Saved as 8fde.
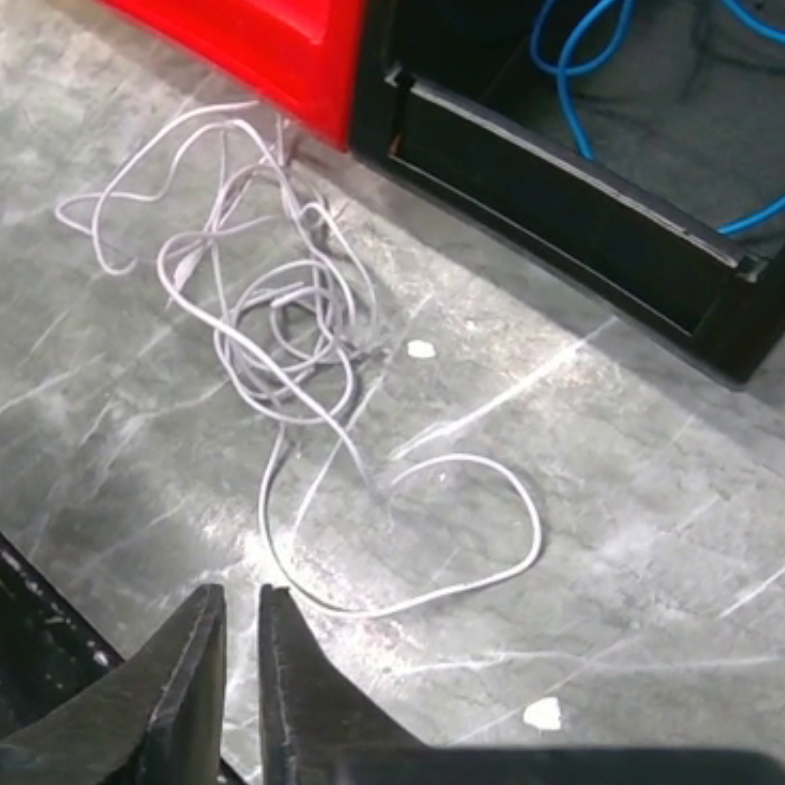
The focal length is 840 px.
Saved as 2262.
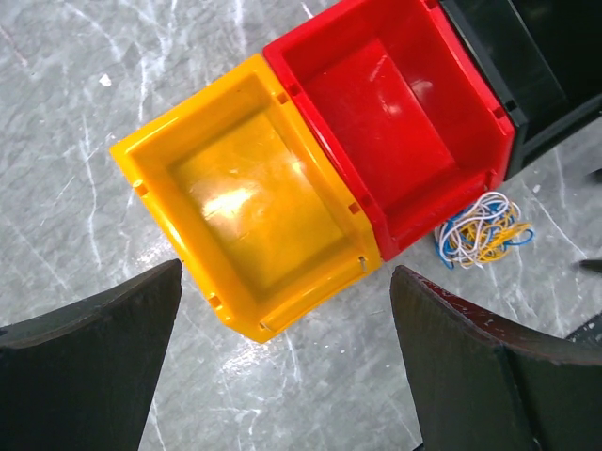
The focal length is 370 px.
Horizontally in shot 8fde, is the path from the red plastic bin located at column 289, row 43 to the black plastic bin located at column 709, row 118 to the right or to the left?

right

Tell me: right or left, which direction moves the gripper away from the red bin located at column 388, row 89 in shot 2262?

left

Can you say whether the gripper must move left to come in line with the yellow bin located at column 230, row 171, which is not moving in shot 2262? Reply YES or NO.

YES

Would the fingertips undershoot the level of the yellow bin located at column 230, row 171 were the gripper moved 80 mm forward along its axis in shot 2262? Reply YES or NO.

YES

